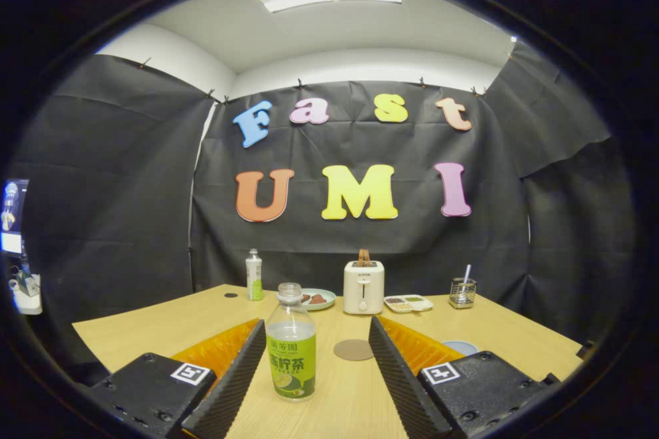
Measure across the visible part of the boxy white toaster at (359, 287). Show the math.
True size ≈ 11.8 cm
Edge pixels: (343, 287), (383, 287)
Size in pixels = 383 - 343 = 40 px
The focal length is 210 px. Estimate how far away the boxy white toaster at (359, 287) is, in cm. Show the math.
Depth = focal length · true size / size in pixels = 210 · 11.8 / 40 = 62.0 cm
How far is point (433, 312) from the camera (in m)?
0.566
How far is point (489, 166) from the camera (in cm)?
79.7
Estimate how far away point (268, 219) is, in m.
0.984
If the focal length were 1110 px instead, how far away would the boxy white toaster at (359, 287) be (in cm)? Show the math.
Depth = focal length · true size / size in pixels = 1110 · 11.8 / 40 = 327.4 cm
